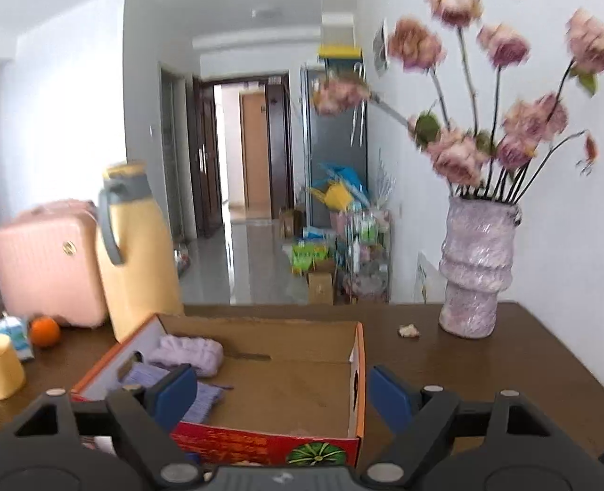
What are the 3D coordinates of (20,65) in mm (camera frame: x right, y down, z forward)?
(-2685, -1900, 2256)

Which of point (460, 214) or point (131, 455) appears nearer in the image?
point (131, 455)

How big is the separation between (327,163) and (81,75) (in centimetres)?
236.1

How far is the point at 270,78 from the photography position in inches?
174.86

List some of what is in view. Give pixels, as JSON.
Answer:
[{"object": "shallow orange-edged box", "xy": [356, 367]}]

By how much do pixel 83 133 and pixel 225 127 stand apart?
8.631 feet

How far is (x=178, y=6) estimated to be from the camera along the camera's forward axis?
112.50 inches

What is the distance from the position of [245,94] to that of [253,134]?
0.64 metres

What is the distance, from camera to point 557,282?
56.1 cm

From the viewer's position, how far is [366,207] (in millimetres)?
2354

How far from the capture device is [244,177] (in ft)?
16.70

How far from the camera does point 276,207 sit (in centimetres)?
490.7

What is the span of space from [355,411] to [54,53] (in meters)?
3.60

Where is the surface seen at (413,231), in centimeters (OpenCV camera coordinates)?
(56.2, -8.0, 171.2)

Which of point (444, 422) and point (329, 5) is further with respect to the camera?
point (329, 5)

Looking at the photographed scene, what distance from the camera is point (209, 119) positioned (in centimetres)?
448.2

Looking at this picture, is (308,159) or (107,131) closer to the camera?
(107,131)

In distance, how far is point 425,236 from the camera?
1509mm
